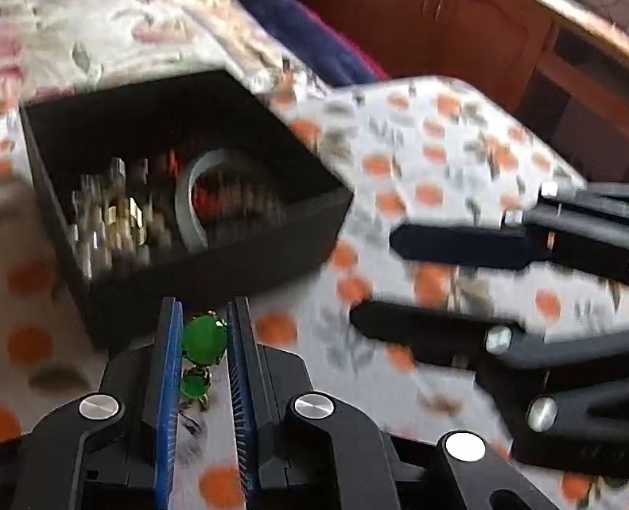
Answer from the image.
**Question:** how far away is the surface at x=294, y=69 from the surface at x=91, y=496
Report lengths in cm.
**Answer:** 95.2 cm

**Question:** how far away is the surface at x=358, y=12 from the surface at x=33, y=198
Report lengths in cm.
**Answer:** 163.7 cm

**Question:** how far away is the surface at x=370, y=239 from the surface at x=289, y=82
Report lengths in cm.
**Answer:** 61.0 cm

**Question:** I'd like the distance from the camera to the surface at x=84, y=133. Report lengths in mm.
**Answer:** 241 mm

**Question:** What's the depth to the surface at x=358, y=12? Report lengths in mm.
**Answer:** 1612 mm

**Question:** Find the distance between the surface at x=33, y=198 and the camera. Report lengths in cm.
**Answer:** 24.4 cm

